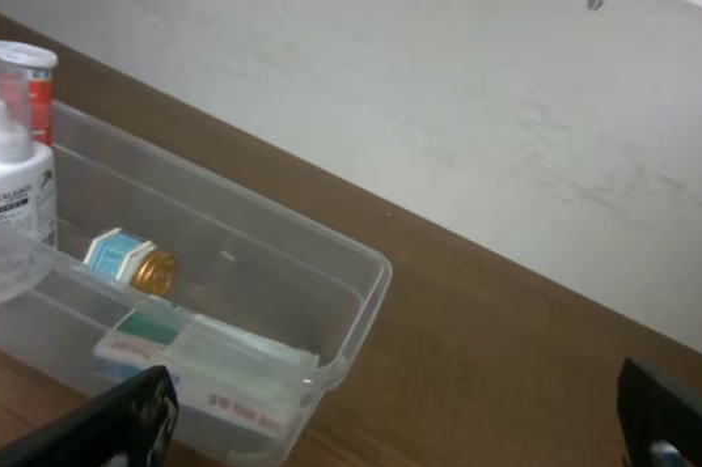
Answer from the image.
(1) Forward gap along the gripper's axis between gripper tips and the white bottle at (9, 164)?
a) 33.9 centimetres
b) 74.5 centimetres
c) 7.0 centimetres
d) 15.4 centimetres
Solution: d
(2) The gripper needs to line up with the white bottle at (9, 164); what side-to-side move does that take?
a) 20.5 centimetres to the left
b) 20.5 centimetres to the right
Solution: a
